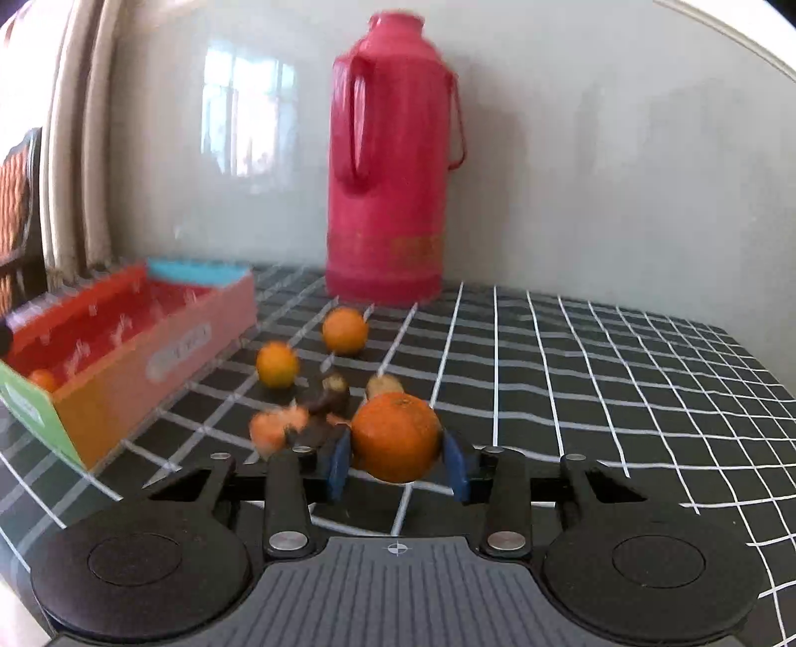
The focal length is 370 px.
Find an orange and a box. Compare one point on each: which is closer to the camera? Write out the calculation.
Orange: at (344, 326), depth ≈ 30.7 cm
Box: at (109, 387), depth ≈ 18.1 cm
Compare the depths: 18.1 < 30.7
Closer to the camera: box
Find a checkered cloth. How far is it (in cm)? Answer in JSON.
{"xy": [661, 398], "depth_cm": 27.3}
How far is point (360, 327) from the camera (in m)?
0.31
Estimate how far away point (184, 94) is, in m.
0.50
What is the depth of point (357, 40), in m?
0.42
